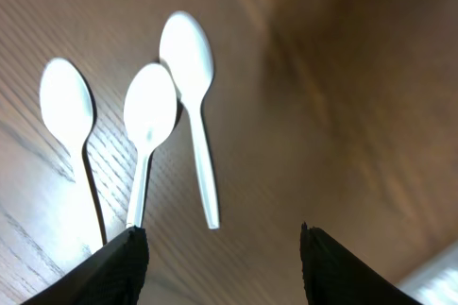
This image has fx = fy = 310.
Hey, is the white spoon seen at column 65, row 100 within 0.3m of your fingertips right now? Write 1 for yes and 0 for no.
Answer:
1
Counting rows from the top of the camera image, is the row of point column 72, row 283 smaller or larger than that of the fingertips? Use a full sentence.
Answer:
The row number is larger for point column 72, row 283.
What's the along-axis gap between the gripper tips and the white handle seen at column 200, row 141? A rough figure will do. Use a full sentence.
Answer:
The white handle seen at column 200, row 141 lies ahead of the gripper tips, along the gripper axis, by 0.14m.
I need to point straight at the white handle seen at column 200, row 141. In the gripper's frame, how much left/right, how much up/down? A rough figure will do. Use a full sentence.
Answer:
The in-plane displacement from the gripper axis to the white handle seen at column 200, row 141 amounts to 0.01m left and 0.04m down.
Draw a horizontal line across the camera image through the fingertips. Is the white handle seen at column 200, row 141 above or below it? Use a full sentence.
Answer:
The white handle seen at column 200, row 141 appears above the fingertips in the camera image.
